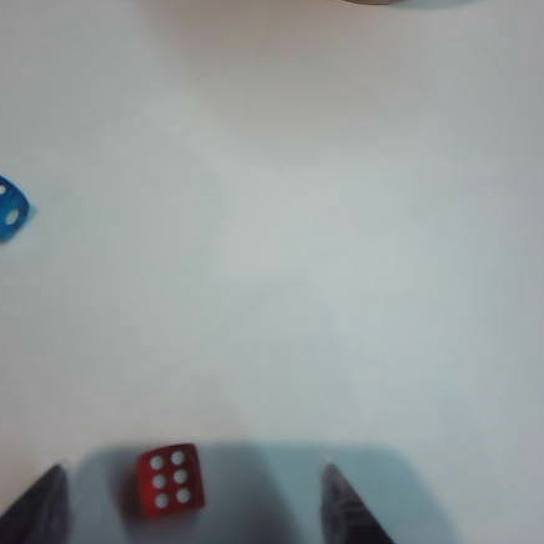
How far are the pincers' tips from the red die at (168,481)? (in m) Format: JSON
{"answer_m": 0.014}
